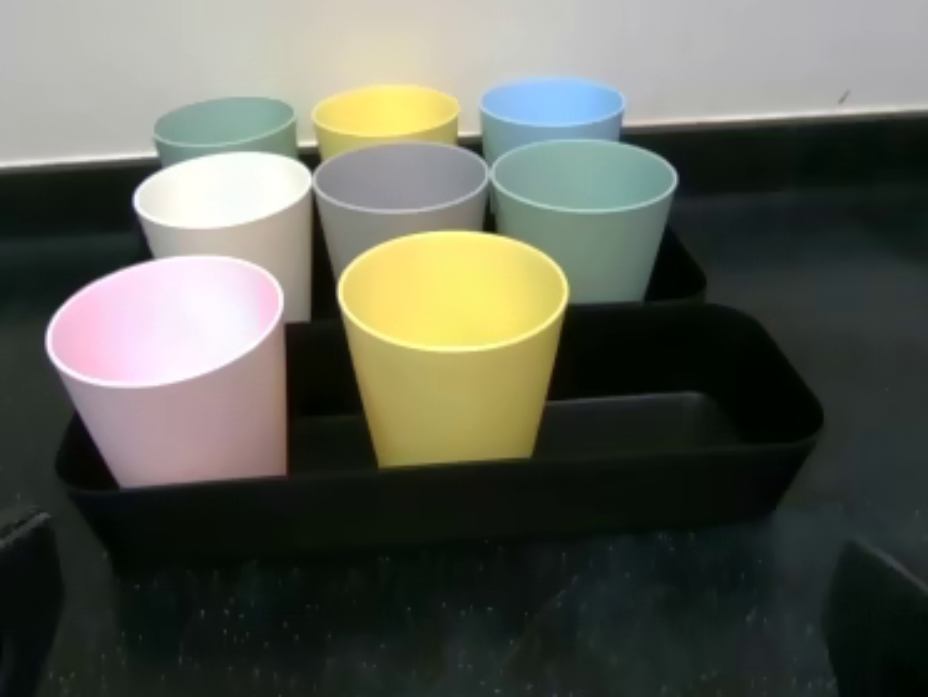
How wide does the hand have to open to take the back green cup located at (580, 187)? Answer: Around 67 mm, I'd say.
